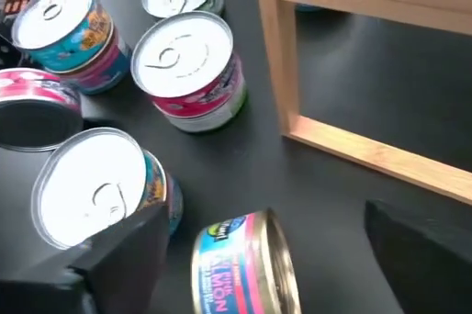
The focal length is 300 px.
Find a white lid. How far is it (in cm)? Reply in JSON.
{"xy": [182, 54], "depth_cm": 24.3}
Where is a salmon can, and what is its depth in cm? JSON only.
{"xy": [61, 28], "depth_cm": 27.1}
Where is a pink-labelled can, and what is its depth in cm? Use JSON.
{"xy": [27, 105], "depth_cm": 25.0}
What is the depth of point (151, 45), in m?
0.25
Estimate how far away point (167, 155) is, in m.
0.28
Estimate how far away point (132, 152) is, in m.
0.20
